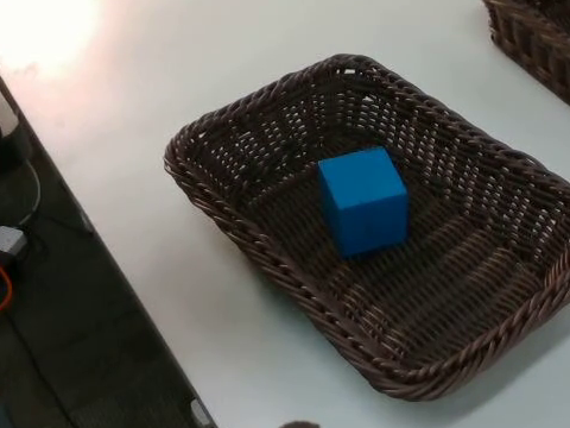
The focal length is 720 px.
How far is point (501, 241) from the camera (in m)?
0.510
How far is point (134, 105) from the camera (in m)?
0.662
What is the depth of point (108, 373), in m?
1.435
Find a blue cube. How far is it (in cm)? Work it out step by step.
Pixel: (363, 199)
Opposite edges: (353, 152), (377, 249)
Span in pixels = sqrt((377 - 353)**2 + (249 - 152)**2) = 100 px
Physical span ~ 7.0 cm
Distance from the camera = focal length * physical span / span in pixels = 720 * 7.0 / 100 = 50.4 cm
